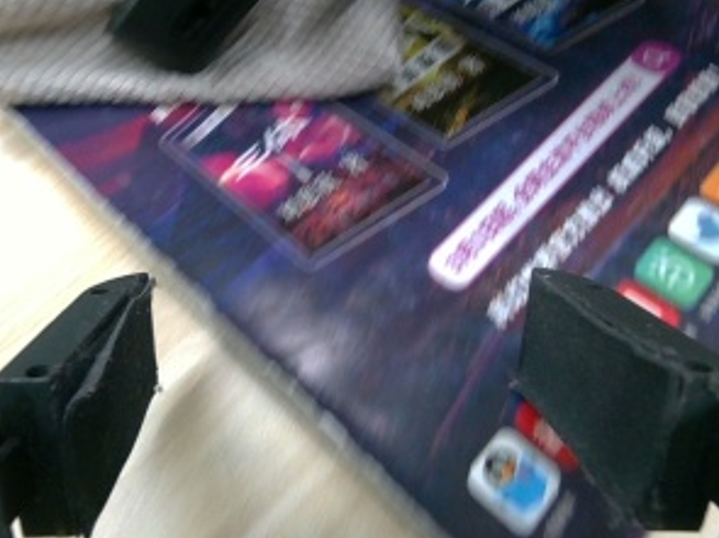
> How far from the point at (439, 390) is the point at (91, 449) in cm?
around 7.0cm
> Need depth of the point at (439, 390) from the camera. Use cm.
around 11.3cm
> Work out how far the point at (67, 500) is from the camera's viewpoint. Use cm.
around 6.2cm
> Of the point at (427, 320) and the point at (381, 127), which sits deeper in the scene?
the point at (381, 127)
> From the camera, how far is the point at (644, 247) in cm?
around 13.3cm
> Check the photo: how much farther is the point at (79, 122) than the point at (91, 449) in cm?
around 7.7cm
